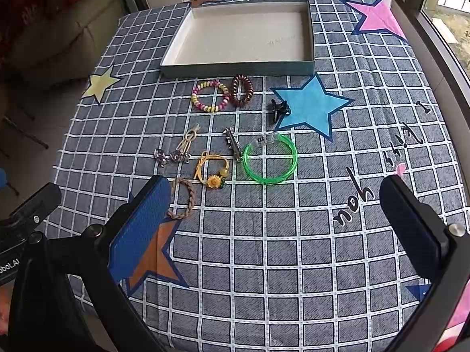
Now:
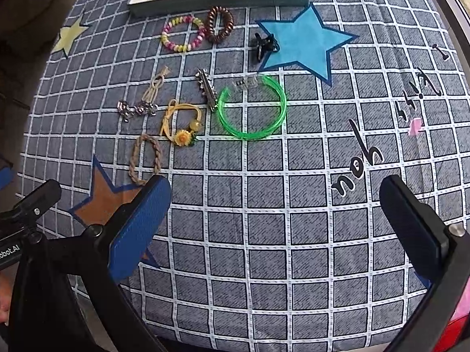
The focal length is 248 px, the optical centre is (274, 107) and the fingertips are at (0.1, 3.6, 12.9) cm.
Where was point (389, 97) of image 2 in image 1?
[378, 148]
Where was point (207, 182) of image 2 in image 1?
[234, 216]
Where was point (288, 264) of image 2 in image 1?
[299, 281]
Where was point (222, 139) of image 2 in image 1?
[246, 183]
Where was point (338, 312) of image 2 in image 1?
[342, 321]
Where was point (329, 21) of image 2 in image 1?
[330, 88]
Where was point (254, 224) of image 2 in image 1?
[272, 249]
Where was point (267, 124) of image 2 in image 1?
[282, 172]
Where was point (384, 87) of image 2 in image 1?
[374, 140]
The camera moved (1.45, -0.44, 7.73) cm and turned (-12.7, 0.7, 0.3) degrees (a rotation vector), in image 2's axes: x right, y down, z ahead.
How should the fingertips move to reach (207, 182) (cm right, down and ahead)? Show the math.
In image 1: (234, 216)
Lens distortion: small
With the camera's turn undone = (234, 216) rotated by (12.7, -0.7, -0.3) degrees = (234, 156)
Disparity in x = 234 - 207 = 27 px
Pixels from centre = 234 - 274 = -40 px
Depth = (focal length * move right - pixels from centre * move ahead) / disparity = (248 * 1.45 - (-40) * 7.73) / 27 = (359.6 - (-309.2)) / 27 = 668.8 / 27 = 24.8 cm
Right of the camera: about -7.0 cm
Down from the camera: about 7.9 cm
Offset = (right, down, depth) - fingertips = (-7.0, 7.9, 24.8) - (0.1, 3.6, 12.9) = (-7.1, 4.3, 11.9) cm
Would closing now pinch that exact spot? no
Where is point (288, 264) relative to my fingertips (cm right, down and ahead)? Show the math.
In image 1: (299, 281)
Lens distortion: too large to triangulate
Estimated depth: about 21.3 cm
Right of the camera: about 1.4 cm
Down from the camera: about 15.8 cm
Offset = (right, down, depth) - fingertips = (1.4, 15.8, 21.3) - (0.1, 3.6, 12.9) = (1.3, 12.2, 8.4) cm
Would closing now pinch that exact spot? no
